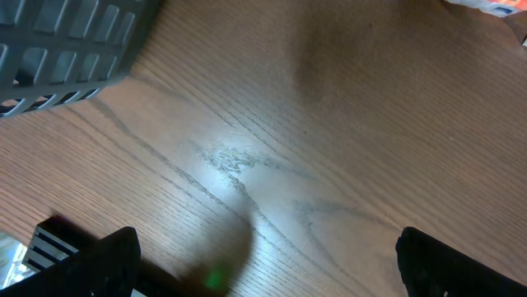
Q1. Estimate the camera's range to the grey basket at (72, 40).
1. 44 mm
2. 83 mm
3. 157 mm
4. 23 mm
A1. 3.

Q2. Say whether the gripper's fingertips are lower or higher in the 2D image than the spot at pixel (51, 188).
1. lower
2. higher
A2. 1.

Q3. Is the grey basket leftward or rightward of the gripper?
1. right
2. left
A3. 2.

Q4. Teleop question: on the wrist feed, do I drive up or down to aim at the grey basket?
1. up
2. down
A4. 1.

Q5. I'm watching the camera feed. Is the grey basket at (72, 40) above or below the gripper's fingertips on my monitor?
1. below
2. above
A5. 2.

